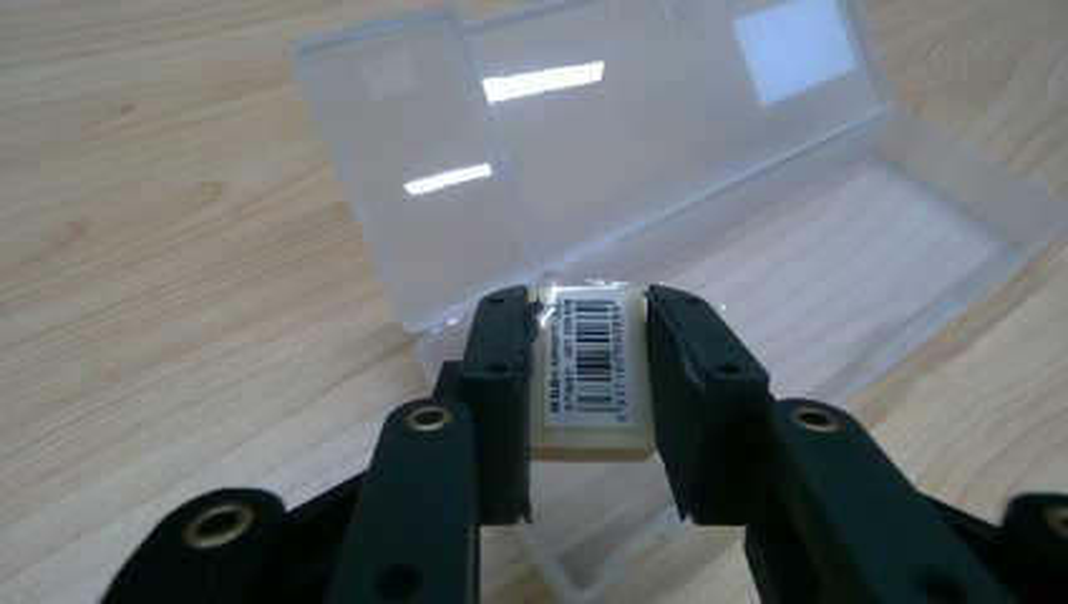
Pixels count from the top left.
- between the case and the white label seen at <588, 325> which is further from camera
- the case
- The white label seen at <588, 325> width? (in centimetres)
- approx. 1.5 cm
